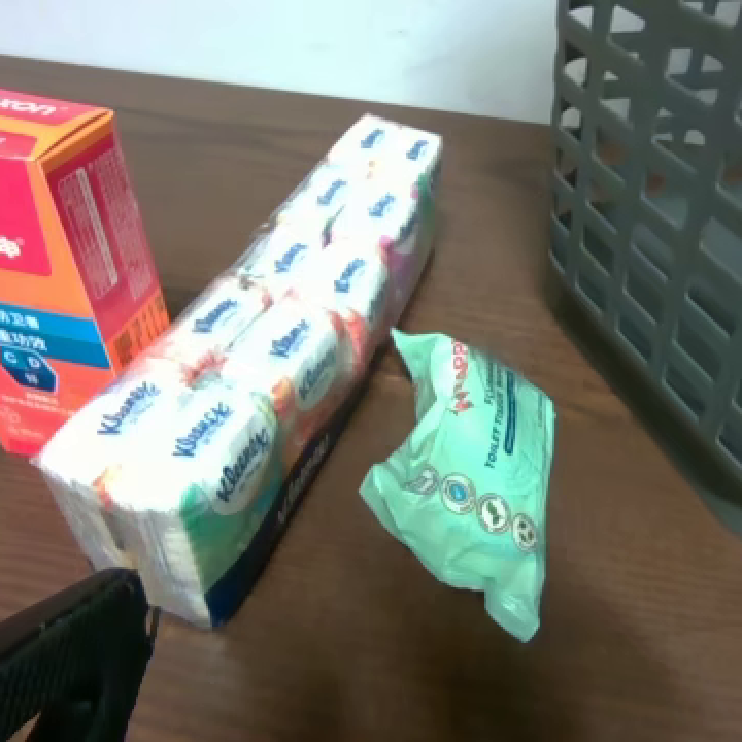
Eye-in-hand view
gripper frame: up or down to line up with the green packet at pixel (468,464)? Move the gripper down.
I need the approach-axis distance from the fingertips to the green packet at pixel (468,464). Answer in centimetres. It's 12.7 centimetres.
